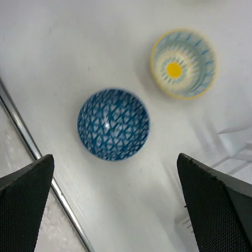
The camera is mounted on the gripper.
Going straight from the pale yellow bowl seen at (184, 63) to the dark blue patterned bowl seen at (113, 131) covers 19.3 centimeters.
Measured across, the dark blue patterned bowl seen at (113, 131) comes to 11.9 centimeters.
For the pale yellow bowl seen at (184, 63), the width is 11.8 centimeters.
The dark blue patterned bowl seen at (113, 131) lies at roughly 36.9 centimeters from the camera.
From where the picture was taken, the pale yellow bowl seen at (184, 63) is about 40.0 centimeters away.
